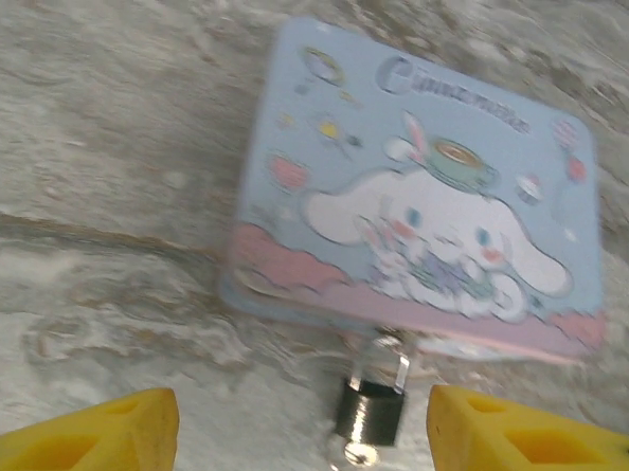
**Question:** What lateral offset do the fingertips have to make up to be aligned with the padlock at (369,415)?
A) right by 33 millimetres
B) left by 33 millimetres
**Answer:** A)

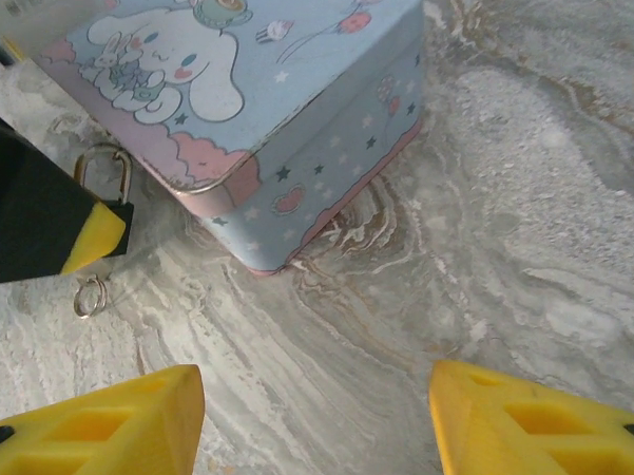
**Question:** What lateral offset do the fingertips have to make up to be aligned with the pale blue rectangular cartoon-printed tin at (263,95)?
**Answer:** Left by 19 millimetres.

